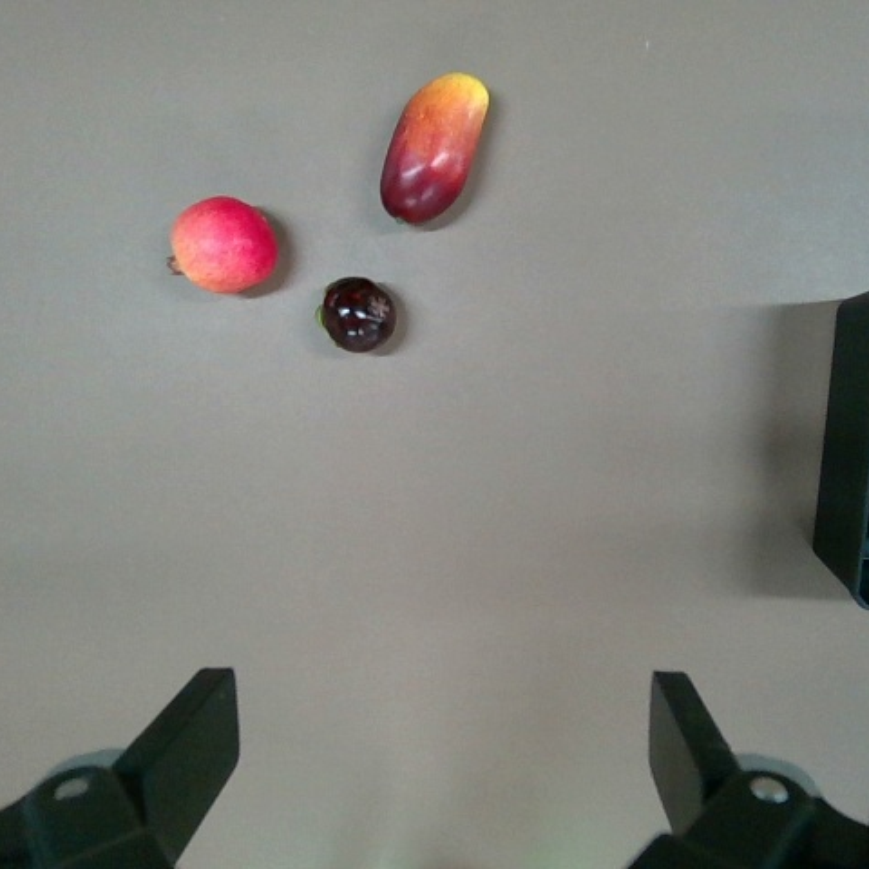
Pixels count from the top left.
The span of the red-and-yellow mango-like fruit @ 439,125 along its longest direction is 12 cm.
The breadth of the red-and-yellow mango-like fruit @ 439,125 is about 6 cm.
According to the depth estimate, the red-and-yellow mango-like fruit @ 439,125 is 53 cm from the camera.
